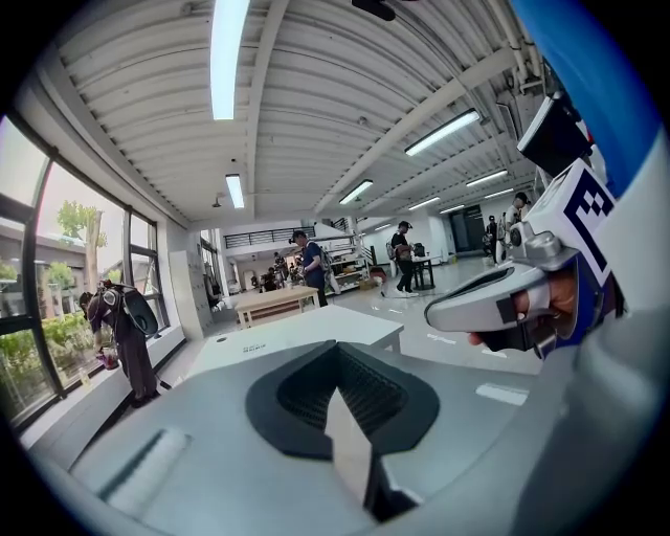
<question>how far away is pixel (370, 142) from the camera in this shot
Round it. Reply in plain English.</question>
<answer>Approximately 7 feet.</answer>
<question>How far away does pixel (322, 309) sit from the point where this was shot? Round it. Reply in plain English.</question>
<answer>3 feet.</answer>
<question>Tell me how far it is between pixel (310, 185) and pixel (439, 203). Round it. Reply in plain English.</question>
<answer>approx 15 feet</answer>
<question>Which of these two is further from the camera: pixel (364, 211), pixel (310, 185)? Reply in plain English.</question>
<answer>Pixel (364, 211) is further.</answer>
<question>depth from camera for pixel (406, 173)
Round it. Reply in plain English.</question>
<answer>Close to 11 feet.</answer>
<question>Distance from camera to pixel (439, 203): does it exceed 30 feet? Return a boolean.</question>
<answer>False</answer>
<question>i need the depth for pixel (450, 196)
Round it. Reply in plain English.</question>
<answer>Roughly 15 feet from the viewpoint.</answer>
